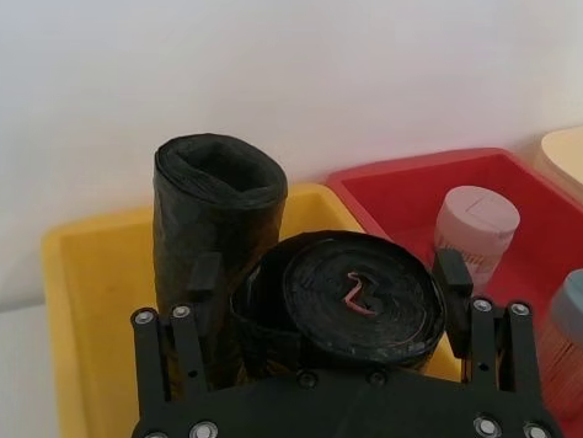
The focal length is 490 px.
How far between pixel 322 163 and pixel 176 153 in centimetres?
19.8

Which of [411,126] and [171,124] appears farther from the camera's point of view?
[411,126]

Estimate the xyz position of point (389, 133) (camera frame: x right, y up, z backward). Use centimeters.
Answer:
(7.7, 6.7, -37.7)

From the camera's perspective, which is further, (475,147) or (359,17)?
(475,147)

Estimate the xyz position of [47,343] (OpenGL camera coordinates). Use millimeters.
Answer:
(-150, -77, -302)

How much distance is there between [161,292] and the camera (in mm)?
209

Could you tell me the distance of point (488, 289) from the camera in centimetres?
38.8

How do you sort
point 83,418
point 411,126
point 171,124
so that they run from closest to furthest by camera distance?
point 83,418 → point 171,124 → point 411,126

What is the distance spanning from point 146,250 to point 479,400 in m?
0.230

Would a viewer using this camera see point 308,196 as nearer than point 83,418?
No

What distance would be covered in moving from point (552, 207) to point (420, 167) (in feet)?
0.387

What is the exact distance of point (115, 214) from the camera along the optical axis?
0.962 ft

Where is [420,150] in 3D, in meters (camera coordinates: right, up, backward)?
(0.109, 0.058, -0.406)

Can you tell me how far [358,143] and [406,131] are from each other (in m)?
0.043

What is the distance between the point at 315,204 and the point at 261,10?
13.8cm

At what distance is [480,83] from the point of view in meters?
0.380

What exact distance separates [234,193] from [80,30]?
0.139 m

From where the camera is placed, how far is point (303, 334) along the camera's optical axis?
138 mm

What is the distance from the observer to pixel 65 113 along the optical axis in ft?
0.874

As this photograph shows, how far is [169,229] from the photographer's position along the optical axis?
183 millimetres

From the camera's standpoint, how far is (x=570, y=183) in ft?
1.314

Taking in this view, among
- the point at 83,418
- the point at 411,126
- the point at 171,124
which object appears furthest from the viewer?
the point at 411,126

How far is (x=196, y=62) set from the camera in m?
0.279
